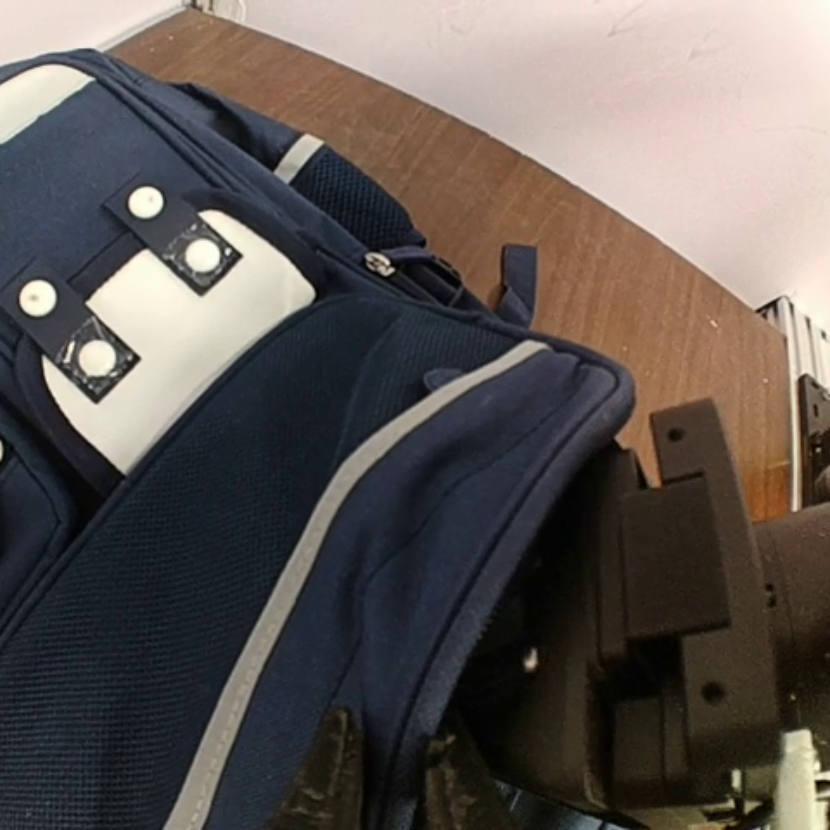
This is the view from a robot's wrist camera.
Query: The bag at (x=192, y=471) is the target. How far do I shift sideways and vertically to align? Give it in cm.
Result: 6.4 cm to the left, then 0.1 cm up.
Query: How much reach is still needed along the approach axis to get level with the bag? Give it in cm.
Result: 9.5 cm.
